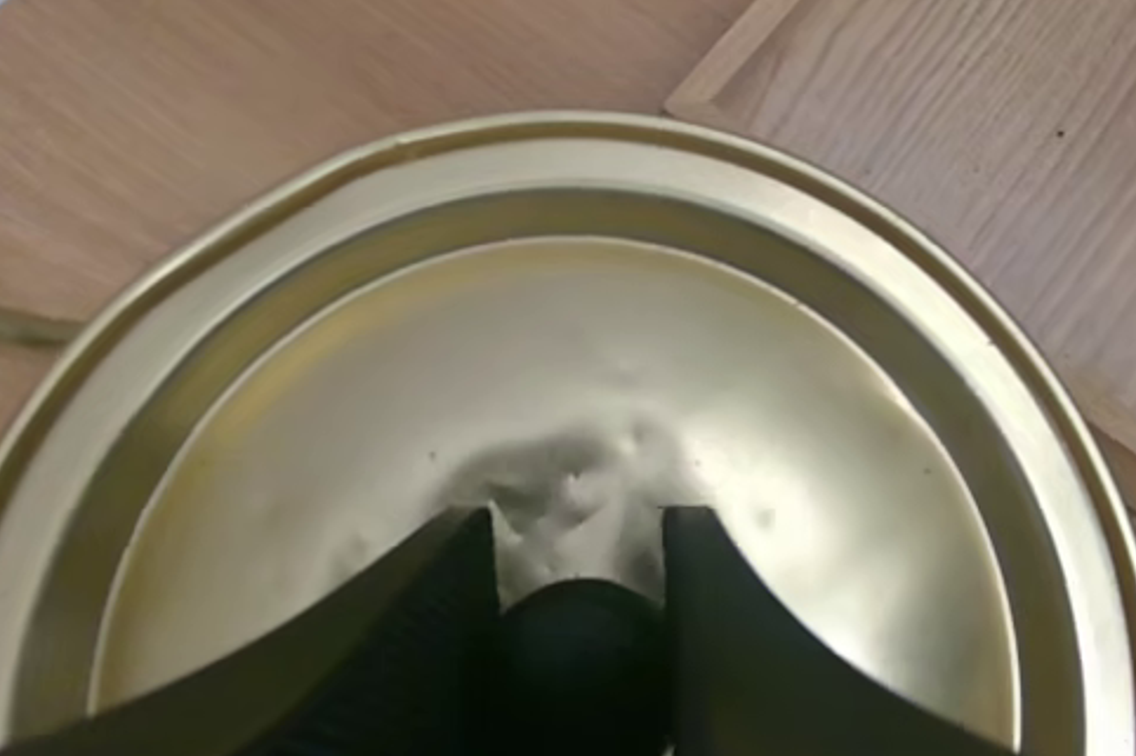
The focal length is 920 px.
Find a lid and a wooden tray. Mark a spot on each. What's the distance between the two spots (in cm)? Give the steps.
Lid: at (564, 321), depth ~ 14.3 cm
Wooden tray: at (1099, 31), depth ~ 24.4 cm
Difference across the image ~ 15.2 cm
Depth difference = 24.4 - 14.3 = 10.1 cm
Straight-line distance = sqrt(difference across the image**2 + depth difference**2) = sqrt(15.2**2 + 10.1**2) = 18.2 cm
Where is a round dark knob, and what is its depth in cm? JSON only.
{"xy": [576, 679], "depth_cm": 10.9}
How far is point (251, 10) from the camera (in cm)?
22.7
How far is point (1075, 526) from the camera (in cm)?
13.8
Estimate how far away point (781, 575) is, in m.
0.14
